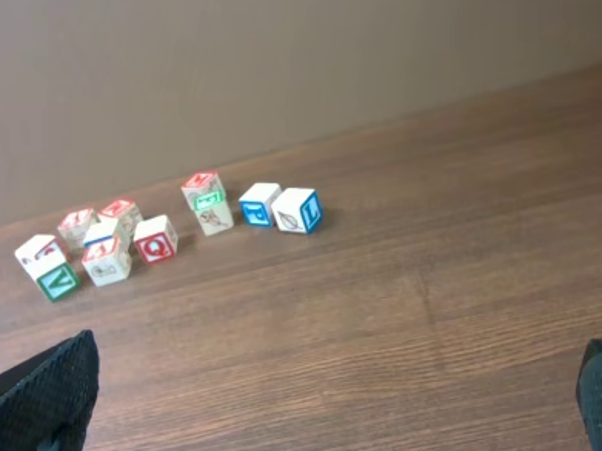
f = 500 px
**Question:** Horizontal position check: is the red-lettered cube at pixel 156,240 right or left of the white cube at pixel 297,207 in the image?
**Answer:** left

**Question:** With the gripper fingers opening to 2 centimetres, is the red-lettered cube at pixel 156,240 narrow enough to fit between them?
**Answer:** no

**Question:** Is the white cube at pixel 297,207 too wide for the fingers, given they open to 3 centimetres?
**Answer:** yes

